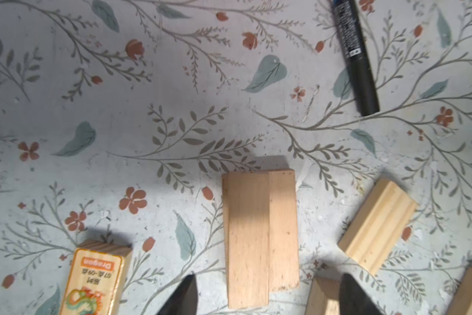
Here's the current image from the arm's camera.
The ridged tan block seen at column 376, row 225 is the target; the vertical direction the dragon-printed block seen at column 89, row 301 needs to travel in the image is up.
If the robot picked up the dragon-printed block seen at column 89, row 301, it would carry it to the ridged tan block seen at column 376, row 225 by moving it to the right in the frame.
